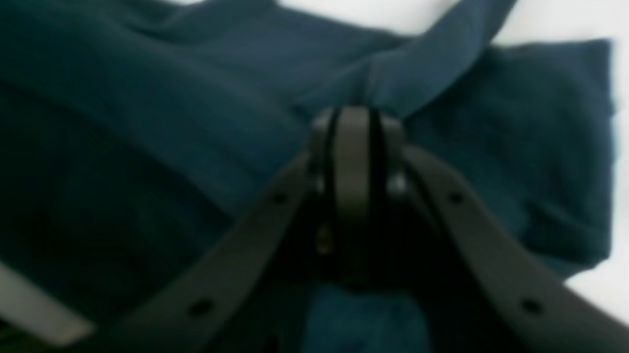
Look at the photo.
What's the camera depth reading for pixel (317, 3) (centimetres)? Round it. 22 centimetres.
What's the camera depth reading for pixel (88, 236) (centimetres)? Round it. 21 centimetres.
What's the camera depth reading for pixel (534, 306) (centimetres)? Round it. 6 centimetres.
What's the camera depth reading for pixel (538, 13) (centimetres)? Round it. 21 centimetres.
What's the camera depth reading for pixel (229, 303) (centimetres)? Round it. 6 centimetres.
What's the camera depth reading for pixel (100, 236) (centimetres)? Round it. 21 centimetres.
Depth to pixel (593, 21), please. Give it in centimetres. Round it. 21 centimetres.
